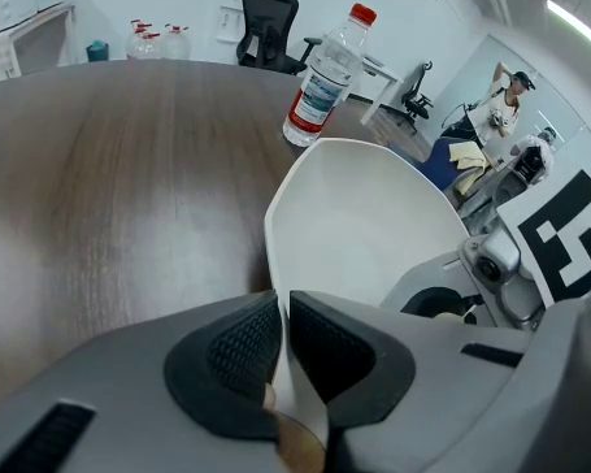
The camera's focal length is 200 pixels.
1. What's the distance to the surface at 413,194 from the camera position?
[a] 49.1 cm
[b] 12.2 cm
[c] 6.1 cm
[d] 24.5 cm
[d]
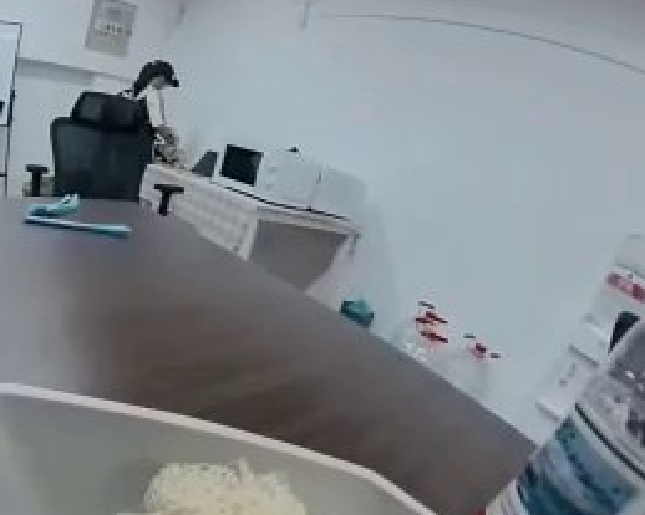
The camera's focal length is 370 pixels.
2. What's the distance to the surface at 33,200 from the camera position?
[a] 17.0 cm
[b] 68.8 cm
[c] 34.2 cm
[b]
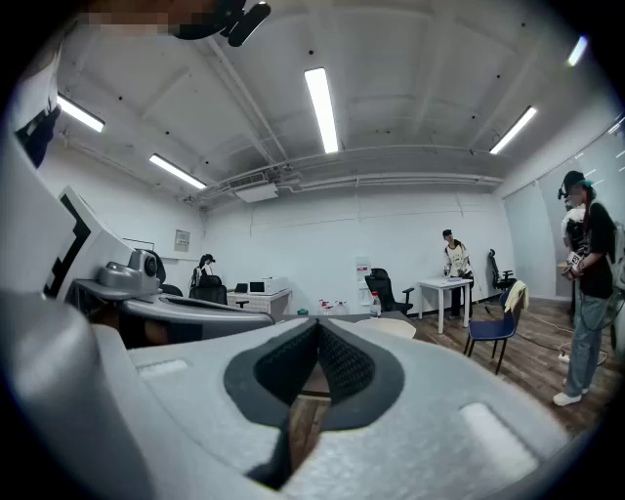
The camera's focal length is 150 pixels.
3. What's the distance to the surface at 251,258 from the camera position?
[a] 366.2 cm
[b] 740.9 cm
[a]
